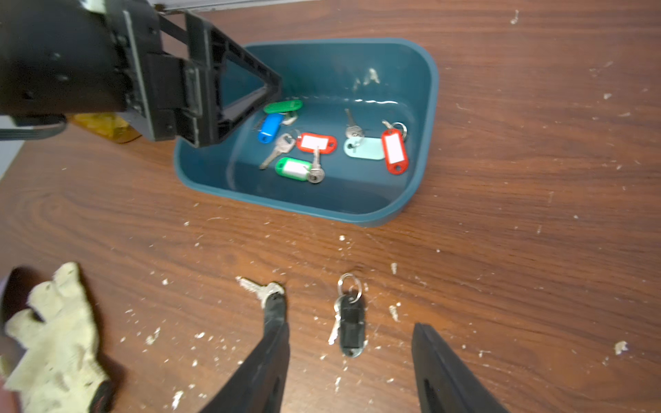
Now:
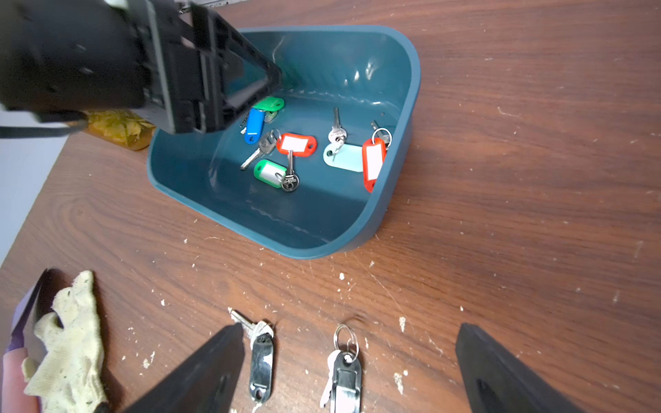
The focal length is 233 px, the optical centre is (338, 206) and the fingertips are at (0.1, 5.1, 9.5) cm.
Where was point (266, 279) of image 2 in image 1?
[273, 248]
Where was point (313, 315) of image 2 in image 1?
[319, 272]
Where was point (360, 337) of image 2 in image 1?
[361, 282]
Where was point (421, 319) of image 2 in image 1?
[408, 262]
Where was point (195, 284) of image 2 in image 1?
[200, 261]
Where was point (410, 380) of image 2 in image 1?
[403, 309]
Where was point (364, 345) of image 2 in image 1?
[363, 288]
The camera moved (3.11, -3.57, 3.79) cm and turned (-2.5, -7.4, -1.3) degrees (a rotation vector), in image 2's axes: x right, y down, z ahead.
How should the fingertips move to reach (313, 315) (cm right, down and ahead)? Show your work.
In image 1: (319, 272)
Lens distortion: small
With the camera's turn undone = (319, 272) rotated by (2.5, 7.4, 1.3) degrees = (348, 261)
Shift in y = 261 - 315 = -54 px
Pixels from centre = 261 - 206 = 55 px
Depth = (focal length * move down - pixels from centre * move ahead) / shift = (233 * (-3.57) - 55 * 3.79) / (-54) = (-831.81 - 208.45) / (-54) = -1040.26 / (-54) = 19.3 cm
Right of the camera ~ -2.1 cm
Down from the camera ~ 8.4 cm
Offset = (right, down, depth) - fingertips = (-2.1, 8.4, 19.3) - (0.1, 5.1, 9.5) = (-2.2, 3.3, 9.8) cm
Would the fingertips close on that exact spot? no
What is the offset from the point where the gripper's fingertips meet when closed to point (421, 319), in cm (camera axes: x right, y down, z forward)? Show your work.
In image 1: (408, 262)
Lens distortion: small
With the camera's turn undone = (408, 262) rotated by (2.5, 7.4, 1.3) degrees = (440, 256)
Shift in y = 256 - 319 = -63 px
Pixels from centre = 256 - 206 = 50 px
Depth = (focal length * move down - pixels from centre * move ahead) / shift = (233 * (-3.57) - 50 * 3.79) / (-63) = (-831.81 - 189.5) / (-63) = -1021.31 / (-63) = 16.2 cm
Right of the camera ~ 5.8 cm
Down from the camera ~ 7.4 cm
Offset = (right, down, depth) - fingertips = (5.8, 7.4, 16.2) - (0.1, 5.1, 9.5) = (5.7, 2.3, 6.7) cm
Would the fingertips close on that exact spot? no
